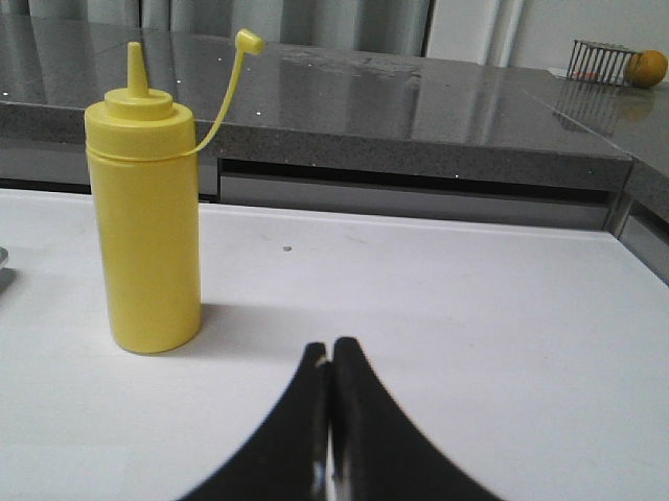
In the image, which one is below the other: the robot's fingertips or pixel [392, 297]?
The robot's fingertips.
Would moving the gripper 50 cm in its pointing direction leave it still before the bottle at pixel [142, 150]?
Nope.
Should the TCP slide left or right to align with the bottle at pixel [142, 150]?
Left.
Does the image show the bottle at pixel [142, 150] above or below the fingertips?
Above.
